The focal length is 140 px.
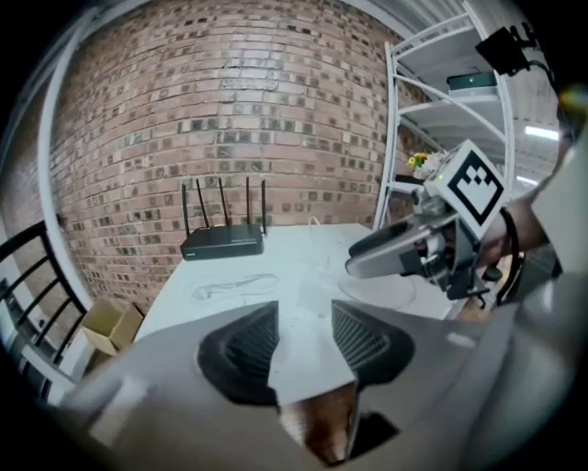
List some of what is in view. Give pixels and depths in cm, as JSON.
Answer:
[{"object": "black router", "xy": [223, 241], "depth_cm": 37.8}]

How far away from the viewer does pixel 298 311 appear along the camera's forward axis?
23.4cm

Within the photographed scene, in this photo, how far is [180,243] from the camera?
54.8 centimetres

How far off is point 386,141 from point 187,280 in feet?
3.484

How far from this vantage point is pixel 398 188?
1.947 feet

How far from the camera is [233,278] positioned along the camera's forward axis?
0.305m

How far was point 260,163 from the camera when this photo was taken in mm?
529

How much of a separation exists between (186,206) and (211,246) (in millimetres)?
195

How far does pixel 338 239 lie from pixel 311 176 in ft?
1.024

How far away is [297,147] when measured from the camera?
54.1 centimetres

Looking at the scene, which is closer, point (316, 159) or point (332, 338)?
point (332, 338)

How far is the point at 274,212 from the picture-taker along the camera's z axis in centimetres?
62.6

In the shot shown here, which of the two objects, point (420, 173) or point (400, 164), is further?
point (400, 164)

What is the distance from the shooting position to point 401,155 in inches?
26.86

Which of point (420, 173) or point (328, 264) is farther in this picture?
point (420, 173)

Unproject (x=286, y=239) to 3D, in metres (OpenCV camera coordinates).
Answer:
(-0.047, 0.021, 0.523)

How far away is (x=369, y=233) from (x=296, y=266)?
45.4cm

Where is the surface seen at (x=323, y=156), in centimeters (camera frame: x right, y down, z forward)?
(11.6, -35.8, 58.4)
